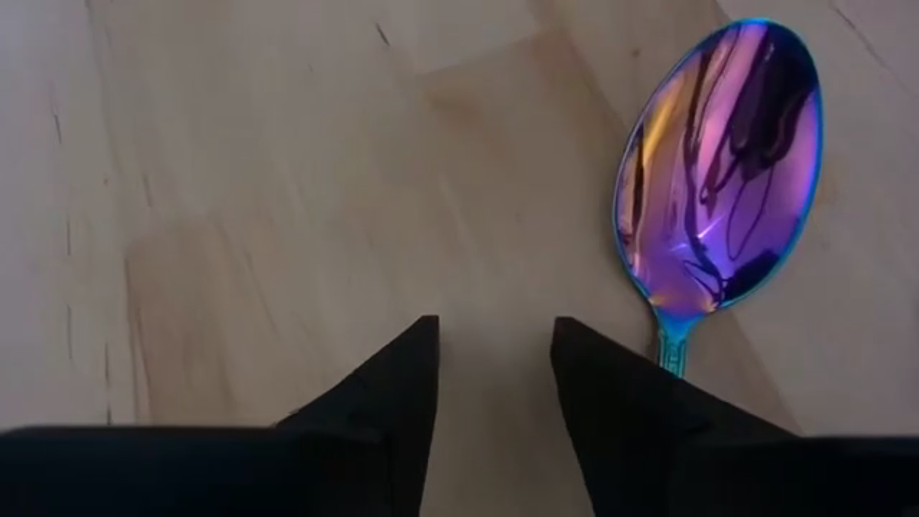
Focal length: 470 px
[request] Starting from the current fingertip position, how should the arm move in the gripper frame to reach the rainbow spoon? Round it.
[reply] 4 centimeters right, 4 centimeters up and 1 centimeter back in the gripper frame.
